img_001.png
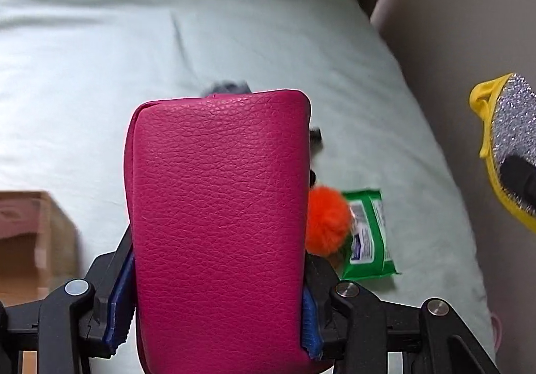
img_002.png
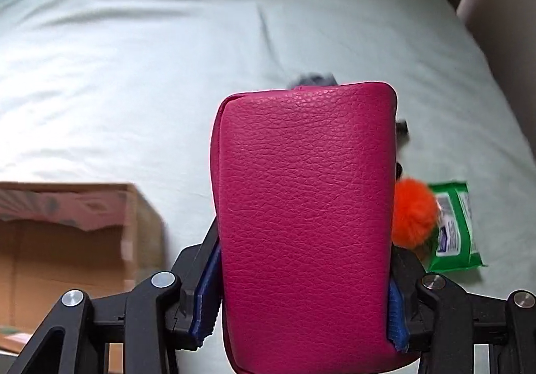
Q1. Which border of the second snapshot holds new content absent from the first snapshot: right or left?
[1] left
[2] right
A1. [1]

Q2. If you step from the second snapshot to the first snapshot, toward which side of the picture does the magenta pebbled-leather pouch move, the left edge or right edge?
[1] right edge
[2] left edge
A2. [2]

